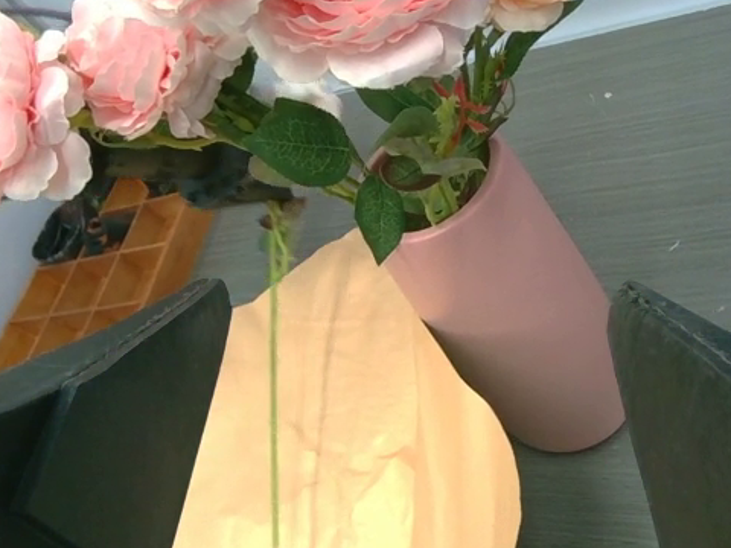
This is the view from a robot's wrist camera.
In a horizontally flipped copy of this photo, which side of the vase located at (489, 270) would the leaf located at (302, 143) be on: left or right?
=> Right
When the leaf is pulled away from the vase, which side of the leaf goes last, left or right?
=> Right
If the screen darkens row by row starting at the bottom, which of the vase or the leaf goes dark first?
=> The vase
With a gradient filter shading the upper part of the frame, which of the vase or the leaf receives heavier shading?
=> The leaf
